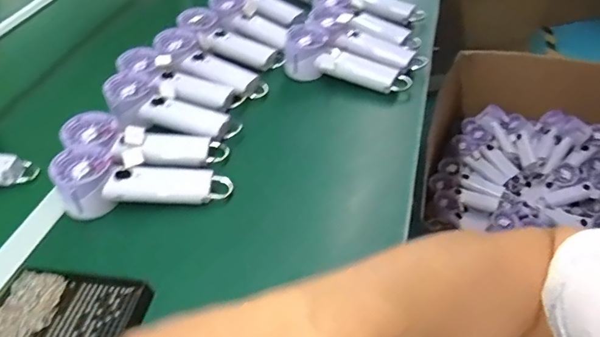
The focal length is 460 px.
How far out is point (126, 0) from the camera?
1490 mm

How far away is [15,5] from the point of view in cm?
133.1

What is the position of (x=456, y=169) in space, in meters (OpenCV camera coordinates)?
(0.433, 0.003, 1.262)

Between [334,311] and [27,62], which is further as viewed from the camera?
[27,62]

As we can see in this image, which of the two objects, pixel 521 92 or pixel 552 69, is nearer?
pixel 552 69

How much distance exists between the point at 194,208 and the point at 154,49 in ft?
0.98

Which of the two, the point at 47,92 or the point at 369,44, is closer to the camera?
the point at 369,44

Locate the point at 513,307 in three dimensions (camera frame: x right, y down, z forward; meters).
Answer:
(0.148, 0.097, 0.317)

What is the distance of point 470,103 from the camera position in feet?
5.38

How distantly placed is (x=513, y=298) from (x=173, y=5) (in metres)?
1.57

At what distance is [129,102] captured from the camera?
618mm

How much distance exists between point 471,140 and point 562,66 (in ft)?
1.12

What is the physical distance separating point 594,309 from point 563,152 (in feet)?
3.91

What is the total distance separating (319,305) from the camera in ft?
0.80

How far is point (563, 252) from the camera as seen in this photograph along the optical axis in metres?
0.31

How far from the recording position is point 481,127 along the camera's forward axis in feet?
4.40

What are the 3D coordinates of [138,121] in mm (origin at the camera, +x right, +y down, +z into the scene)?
(-222, -64, 627)

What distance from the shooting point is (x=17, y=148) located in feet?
4.42

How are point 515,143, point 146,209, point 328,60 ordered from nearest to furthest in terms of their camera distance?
point 146,209, point 328,60, point 515,143

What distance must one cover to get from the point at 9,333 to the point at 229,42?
0.51 m

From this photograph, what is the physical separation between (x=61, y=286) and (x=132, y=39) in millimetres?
1271

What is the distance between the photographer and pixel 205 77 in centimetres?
68.1

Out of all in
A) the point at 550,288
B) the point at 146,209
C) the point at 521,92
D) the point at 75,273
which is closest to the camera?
the point at 550,288
